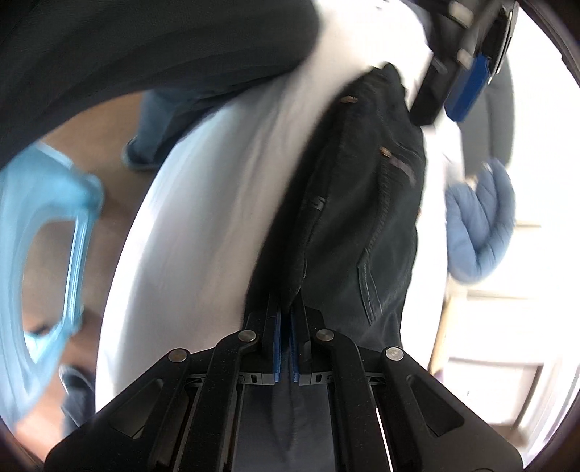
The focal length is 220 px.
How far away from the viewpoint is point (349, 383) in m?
0.060
